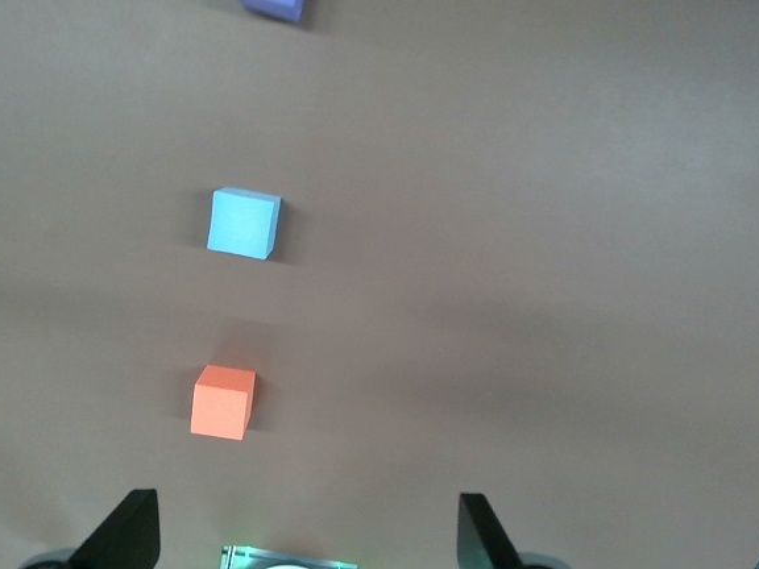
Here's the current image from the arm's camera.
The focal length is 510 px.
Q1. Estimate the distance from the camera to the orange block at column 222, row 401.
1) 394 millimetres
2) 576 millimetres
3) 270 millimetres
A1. 2

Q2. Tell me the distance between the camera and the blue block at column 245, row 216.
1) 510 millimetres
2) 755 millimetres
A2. 1

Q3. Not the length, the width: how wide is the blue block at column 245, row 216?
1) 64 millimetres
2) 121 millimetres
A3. 1

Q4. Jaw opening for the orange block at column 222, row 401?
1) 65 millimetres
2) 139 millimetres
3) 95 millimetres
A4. 1

